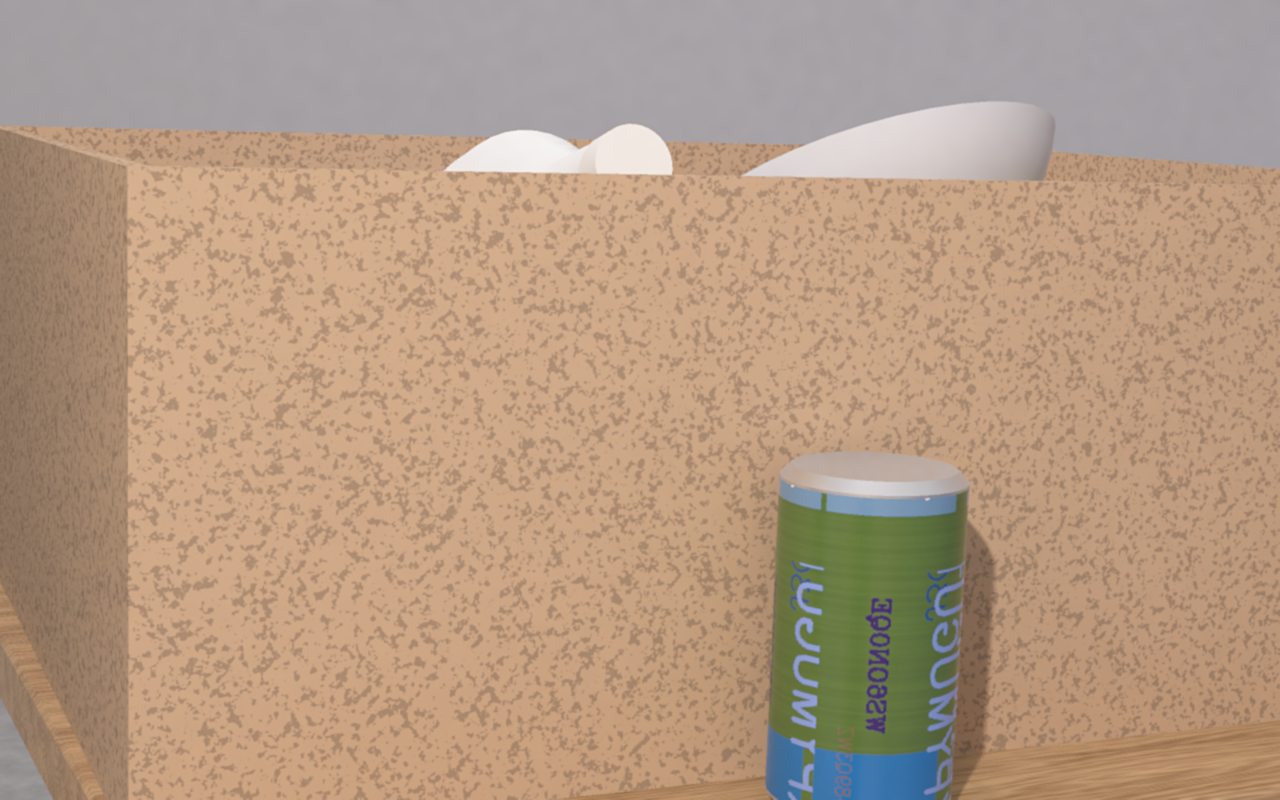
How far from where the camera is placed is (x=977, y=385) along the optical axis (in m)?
0.78

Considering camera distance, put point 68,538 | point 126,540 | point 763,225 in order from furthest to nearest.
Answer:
point 68,538 → point 763,225 → point 126,540

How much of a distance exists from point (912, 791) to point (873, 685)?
41mm

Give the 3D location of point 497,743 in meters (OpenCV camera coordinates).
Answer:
(-0.050, 0.119, 0.724)

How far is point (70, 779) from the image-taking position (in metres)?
0.76

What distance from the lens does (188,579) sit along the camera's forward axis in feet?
2.21

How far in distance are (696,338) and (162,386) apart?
0.19 metres

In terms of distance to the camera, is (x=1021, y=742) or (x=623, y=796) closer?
(x=623, y=796)

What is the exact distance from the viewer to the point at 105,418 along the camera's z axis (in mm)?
698

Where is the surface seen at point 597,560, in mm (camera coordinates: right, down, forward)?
(-15, 56, 728)

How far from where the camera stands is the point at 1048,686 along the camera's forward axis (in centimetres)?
81.3

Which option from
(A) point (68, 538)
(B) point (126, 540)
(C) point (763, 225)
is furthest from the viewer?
(A) point (68, 538)

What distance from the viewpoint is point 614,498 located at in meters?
0.73

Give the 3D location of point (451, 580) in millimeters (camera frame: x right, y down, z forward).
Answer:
(-64, 61, 708)

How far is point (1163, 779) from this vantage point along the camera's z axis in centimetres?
78.1

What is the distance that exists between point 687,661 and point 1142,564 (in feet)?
0.65

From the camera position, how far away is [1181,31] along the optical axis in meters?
3.28

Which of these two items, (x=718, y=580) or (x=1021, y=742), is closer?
(x=718, y=580)

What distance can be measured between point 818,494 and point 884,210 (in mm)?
116

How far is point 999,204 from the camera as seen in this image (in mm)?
770

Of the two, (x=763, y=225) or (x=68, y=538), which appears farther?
(x=68, y=538)

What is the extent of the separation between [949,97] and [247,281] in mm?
2811

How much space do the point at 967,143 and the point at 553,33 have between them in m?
2.71
